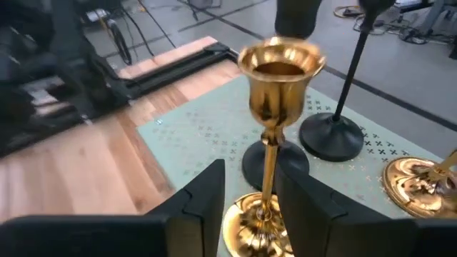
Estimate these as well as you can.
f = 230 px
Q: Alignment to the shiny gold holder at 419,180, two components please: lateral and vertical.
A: Aiming the tool tip at the shiny gold holder at 419,180 without moving forward requires 16.1 centimeters right and 6.0 centimeters down.
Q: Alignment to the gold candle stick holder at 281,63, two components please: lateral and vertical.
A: Aiming the tool tip at the gold candle stick holder at 281,63 without moving forward requires 1.2 centimeters right and 4.8 centimeters up.
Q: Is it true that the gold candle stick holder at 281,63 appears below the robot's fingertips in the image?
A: No.
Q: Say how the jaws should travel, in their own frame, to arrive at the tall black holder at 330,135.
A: The fingertips will meet the tall black holder at 330,135 after a gripper-frame move of 9.8 centimeters right, 3.6 centimeters down and 13.4 centimeters forward.
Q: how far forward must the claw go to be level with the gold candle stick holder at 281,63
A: Along the gripper's pointing direction, the gold candle stick holder at 281,63 lies ahead of the fingertips by 0.6 centimeters.
